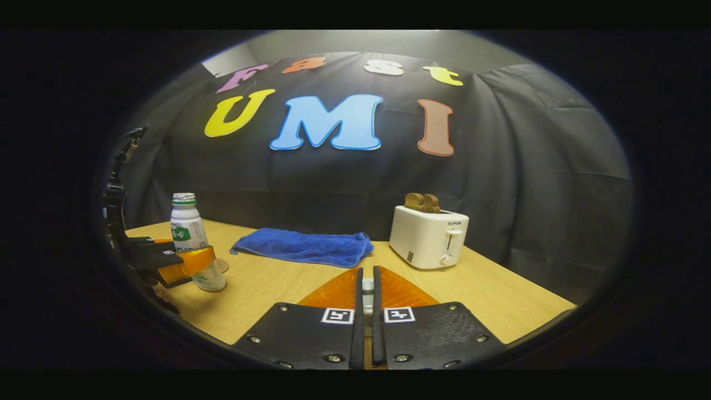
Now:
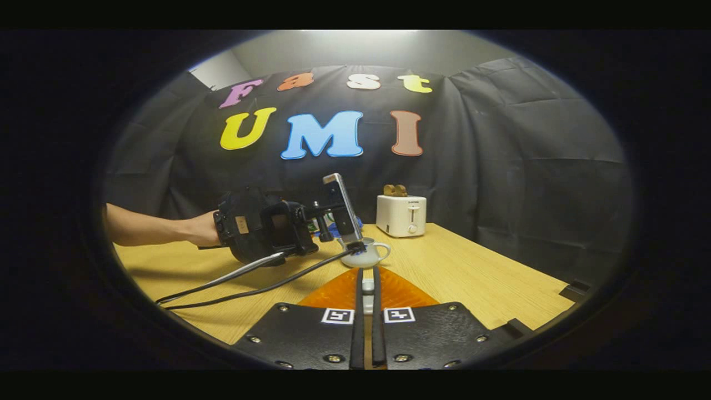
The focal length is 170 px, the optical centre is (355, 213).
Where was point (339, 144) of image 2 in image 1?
[349, 133]
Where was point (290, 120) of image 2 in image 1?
[288, 102]
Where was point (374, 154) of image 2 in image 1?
[394, 150]
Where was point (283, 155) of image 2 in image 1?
[273, 145]
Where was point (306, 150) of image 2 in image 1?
[304, 138]
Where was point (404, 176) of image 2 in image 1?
[429, 182]
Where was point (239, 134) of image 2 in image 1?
[226, 119]
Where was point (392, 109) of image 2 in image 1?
[420, 98]
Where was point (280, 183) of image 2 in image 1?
[266, 182]
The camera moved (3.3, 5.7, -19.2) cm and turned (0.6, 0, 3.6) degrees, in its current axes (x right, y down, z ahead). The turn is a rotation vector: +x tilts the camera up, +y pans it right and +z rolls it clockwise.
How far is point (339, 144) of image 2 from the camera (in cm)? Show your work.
Match in image 1: (349, 133)
Lens distortion: too large to triangulate
Depth by eye ≈ 66.8 cm
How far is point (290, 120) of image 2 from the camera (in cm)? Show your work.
Match in image 1: (288, 102)
Lens distortion: too large to triangulate
Depth by eye ≈ 62.3 cm
